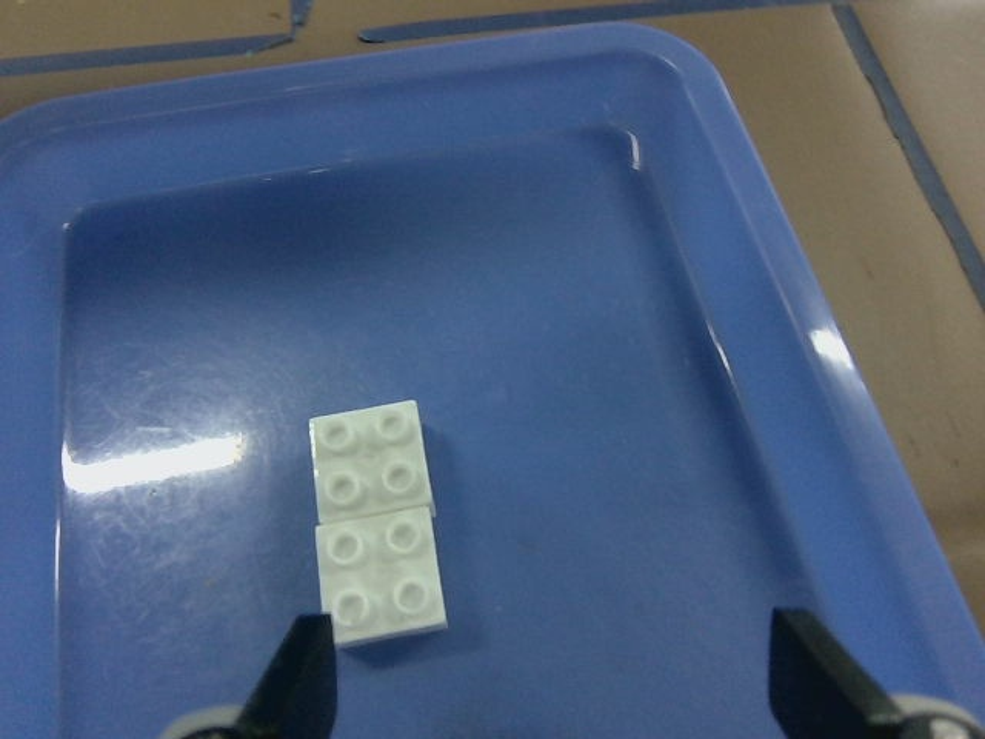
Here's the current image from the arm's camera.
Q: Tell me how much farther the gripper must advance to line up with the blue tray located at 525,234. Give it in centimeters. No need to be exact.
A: Looks like 11 centimeters.
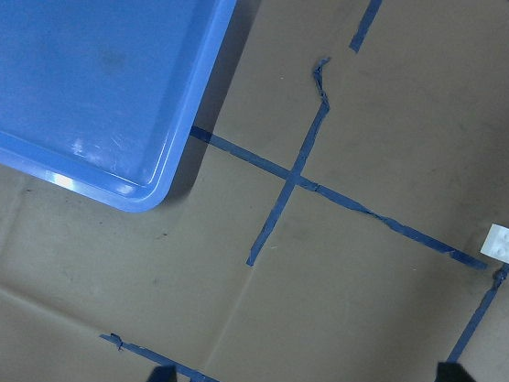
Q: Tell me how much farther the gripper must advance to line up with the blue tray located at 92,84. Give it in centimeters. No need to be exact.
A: Looks like 27 centimeters.
